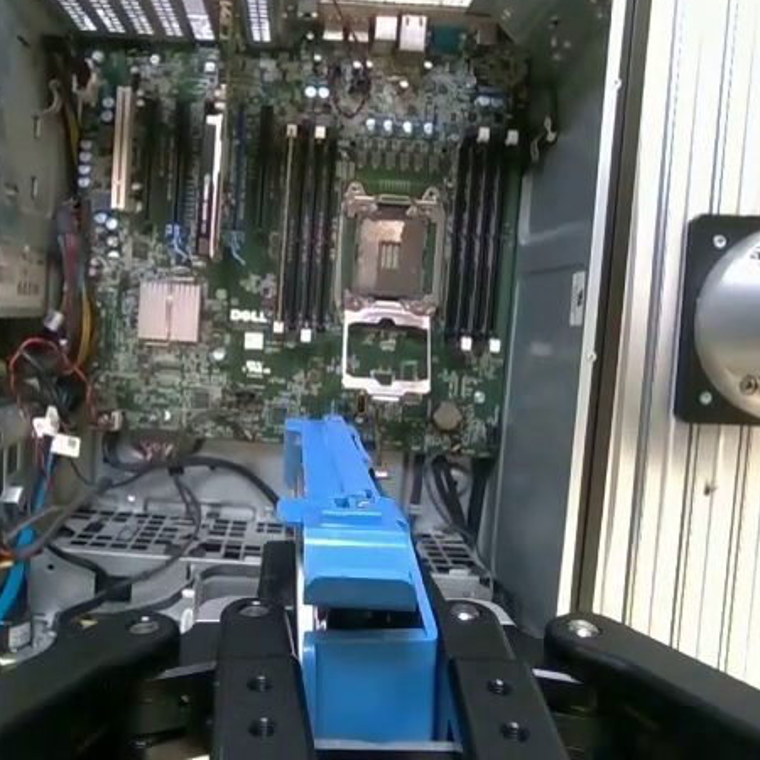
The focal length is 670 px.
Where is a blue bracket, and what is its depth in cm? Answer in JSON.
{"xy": [360, 564], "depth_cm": 11.4}
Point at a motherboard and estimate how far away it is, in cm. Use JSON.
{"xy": [304, 210], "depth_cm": 49.4}
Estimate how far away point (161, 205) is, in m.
0.495
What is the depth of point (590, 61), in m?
0.374
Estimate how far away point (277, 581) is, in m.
0.127
